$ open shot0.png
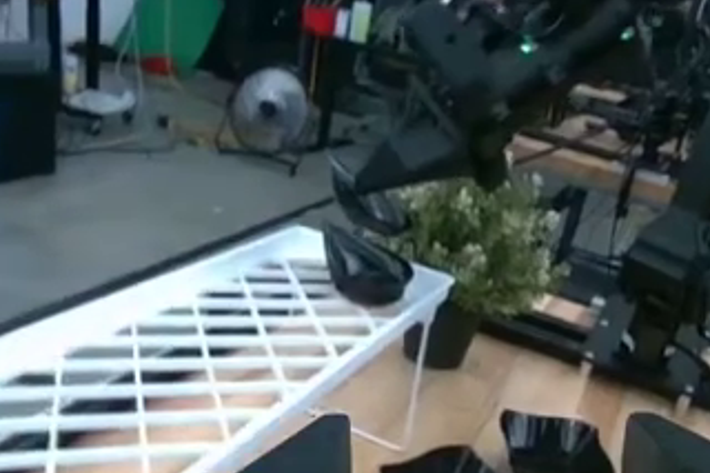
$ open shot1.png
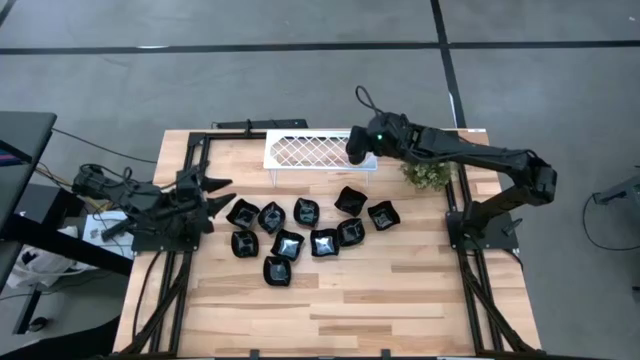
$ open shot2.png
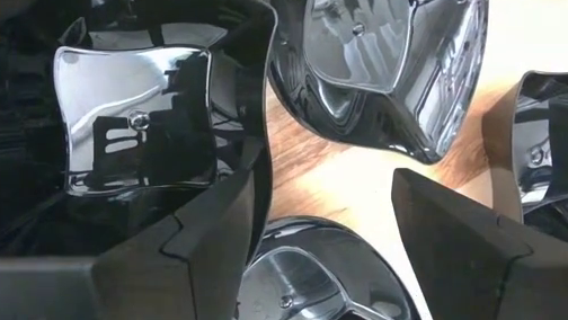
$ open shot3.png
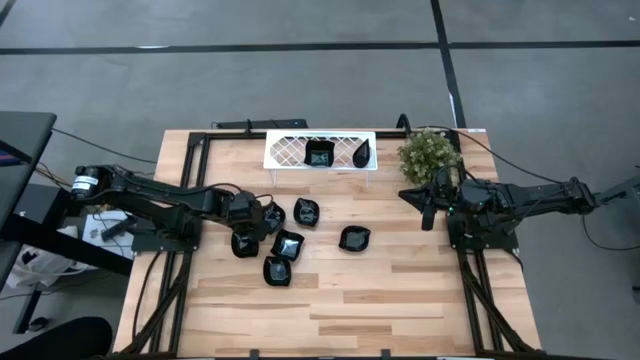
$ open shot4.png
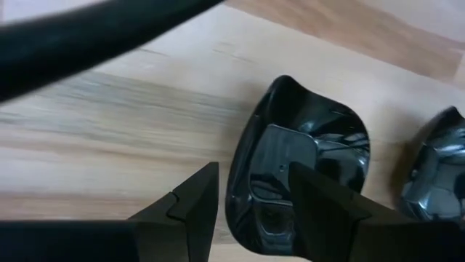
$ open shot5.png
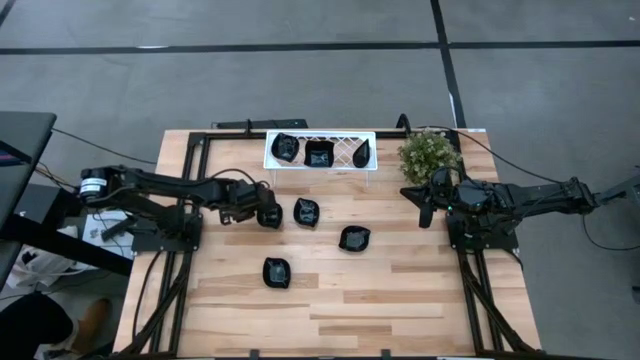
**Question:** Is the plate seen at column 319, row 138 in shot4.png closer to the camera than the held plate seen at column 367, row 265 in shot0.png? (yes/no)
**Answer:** yes

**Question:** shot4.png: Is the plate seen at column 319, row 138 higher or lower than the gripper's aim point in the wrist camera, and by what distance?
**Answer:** up: 0.4 inches

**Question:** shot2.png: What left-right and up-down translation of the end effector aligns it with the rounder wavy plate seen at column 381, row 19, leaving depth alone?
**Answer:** right: 1.0 inches, up: 1.8 inches

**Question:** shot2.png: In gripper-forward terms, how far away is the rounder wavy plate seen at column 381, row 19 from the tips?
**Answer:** ~2.2 inches

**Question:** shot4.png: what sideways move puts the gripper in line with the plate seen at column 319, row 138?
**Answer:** right: 1.4 inches

